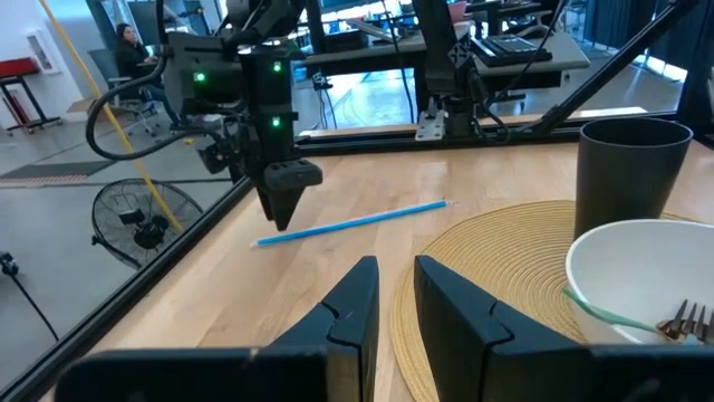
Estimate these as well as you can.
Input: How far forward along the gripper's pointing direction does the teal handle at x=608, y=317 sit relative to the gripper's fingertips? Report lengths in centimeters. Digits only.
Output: 8.1
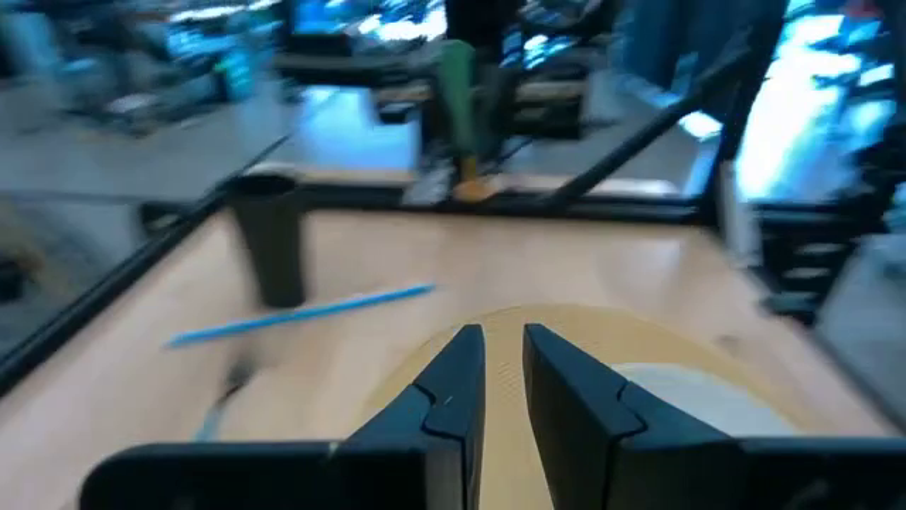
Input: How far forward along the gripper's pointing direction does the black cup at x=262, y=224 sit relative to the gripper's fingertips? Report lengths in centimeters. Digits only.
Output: 30.7
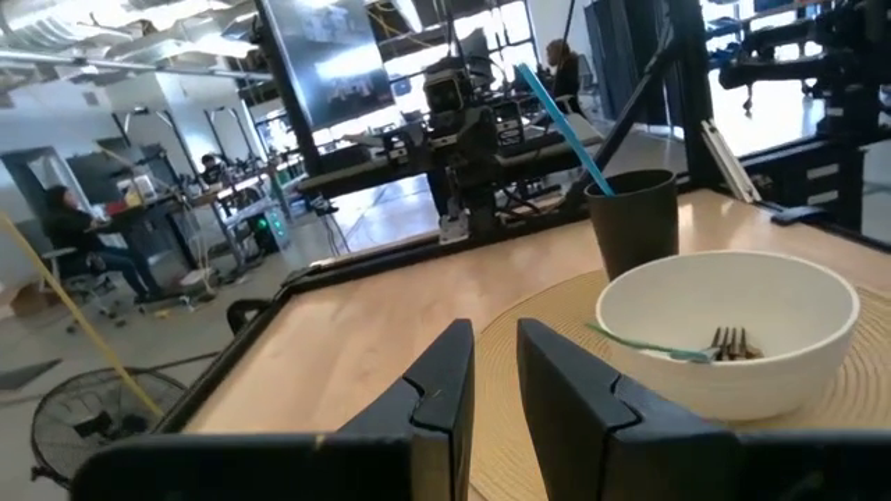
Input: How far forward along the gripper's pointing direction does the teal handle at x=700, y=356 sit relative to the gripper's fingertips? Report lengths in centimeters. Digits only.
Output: 12.4
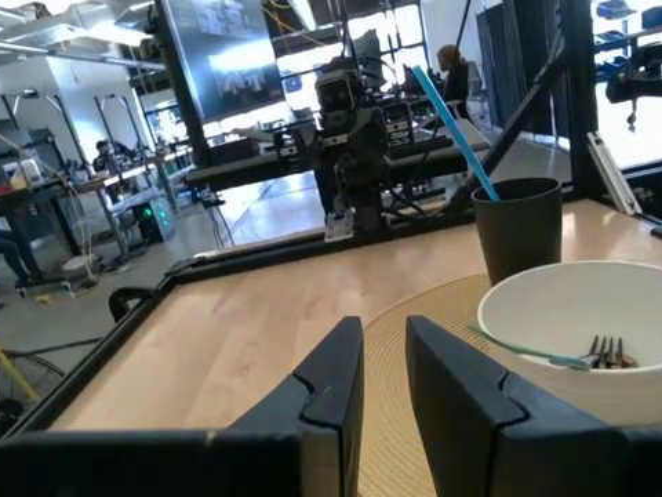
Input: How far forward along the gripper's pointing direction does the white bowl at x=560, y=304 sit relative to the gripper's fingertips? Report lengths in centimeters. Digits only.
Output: 23.8
